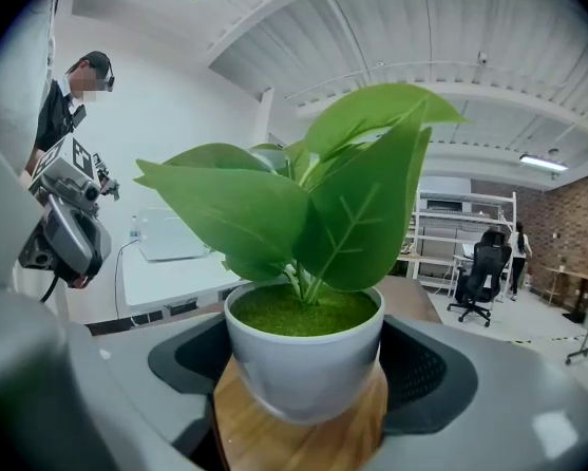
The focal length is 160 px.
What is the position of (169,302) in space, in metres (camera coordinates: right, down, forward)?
(-0.336, 0.175, 0.353)

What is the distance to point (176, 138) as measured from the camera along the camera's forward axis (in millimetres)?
1220

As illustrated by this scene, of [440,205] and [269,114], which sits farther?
[440,205]

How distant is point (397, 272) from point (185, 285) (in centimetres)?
329.9

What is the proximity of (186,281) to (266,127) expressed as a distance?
205.4 centimetres

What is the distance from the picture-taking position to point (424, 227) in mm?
3392

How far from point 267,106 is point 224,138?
2.705 feet

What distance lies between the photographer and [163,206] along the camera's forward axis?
47.76 inches

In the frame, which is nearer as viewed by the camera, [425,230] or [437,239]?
[437,239]

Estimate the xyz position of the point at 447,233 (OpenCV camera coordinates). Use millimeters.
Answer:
(3856, -85, 3084)

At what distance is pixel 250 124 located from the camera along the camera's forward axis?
6.176 ft

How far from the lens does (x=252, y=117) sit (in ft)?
6.225

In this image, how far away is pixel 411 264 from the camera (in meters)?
2.389

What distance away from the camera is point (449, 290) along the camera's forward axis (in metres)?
2.024

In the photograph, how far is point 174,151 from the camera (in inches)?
48.43

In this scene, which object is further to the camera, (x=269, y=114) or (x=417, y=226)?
(x=417, y=226)

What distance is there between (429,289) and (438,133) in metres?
2.937
